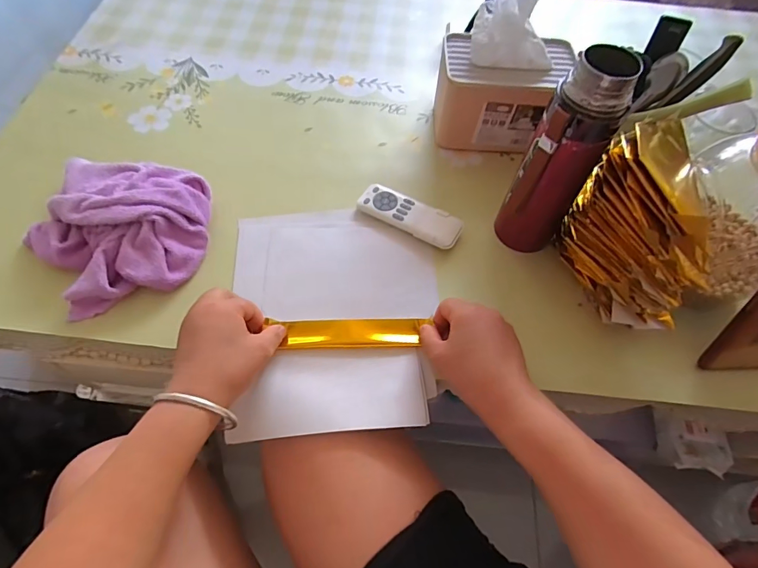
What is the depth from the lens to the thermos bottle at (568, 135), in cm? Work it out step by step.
Edges: (622, 47), (509, 248)
Physical span parallel to the image plane: about 22.7 cm
Span in the image = sqrt((622 - 509)^2 + (248 - 47)^2) = 231 px
Focal length: about 430 px
Distance = focal length * physical span / span in the image = 430 * 22.7 / 231 = 42.3 cm
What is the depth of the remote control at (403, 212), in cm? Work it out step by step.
Edges: (363, 193), (458, 238)
Physical span parallel to the image plane: about 12.7 cm
Span in the image = sqrt((458 - 363)^2 + (238 - 193)^2) = 105 px
Distance = focal length * physical span / span in the image = 430 * 12.7 / 105 = 52.0 cm
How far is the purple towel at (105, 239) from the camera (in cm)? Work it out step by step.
Edges: (23, 240), (207, 239)
Physical span parallel to the image plane: about 20.4 cm
Span in the image = sqrt((207 - 23)^2 + (240 - 239)^2) = 184 px
Distance = focal length * physical span / span in the image = 430 * 20.4 / 184 = 47.7 cm
